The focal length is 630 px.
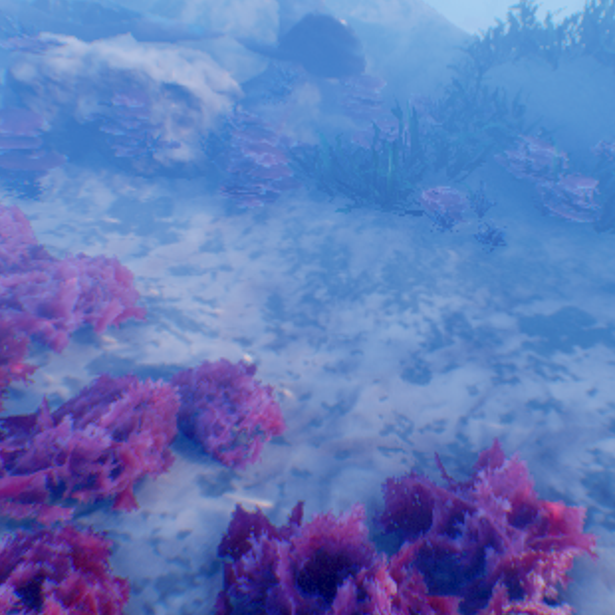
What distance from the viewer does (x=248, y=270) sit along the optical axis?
10852mm

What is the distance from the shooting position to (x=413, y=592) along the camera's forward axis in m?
4.15

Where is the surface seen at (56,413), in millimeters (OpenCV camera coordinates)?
(-1950, 789, 5639)

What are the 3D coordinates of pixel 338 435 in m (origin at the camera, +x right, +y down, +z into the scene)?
(0.37, 1.28, 6.87)

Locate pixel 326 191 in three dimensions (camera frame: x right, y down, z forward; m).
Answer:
(0.40, -2.26, 12.05)

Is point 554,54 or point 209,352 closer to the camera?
point 209,352

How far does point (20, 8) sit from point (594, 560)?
15.6 m

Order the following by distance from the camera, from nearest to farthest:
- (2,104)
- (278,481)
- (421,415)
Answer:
(278,481) → (421,415) → (2,104)

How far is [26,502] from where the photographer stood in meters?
5.07

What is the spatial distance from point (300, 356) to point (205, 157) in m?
5.82

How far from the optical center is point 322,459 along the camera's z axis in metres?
6.40

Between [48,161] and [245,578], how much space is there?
1007 cm

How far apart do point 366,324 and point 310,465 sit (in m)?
3.35

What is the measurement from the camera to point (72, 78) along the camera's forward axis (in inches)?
480

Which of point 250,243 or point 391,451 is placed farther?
point 250,243

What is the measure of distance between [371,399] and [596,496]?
2.75m

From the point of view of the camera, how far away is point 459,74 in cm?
1427

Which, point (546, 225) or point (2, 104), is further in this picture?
point (2, 104)

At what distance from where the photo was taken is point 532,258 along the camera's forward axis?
10.2 m

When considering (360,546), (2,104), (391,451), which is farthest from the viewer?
(2,104)

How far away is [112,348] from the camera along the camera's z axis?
7779 mm

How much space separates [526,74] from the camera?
13.4 metres

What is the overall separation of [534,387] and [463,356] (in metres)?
1.16
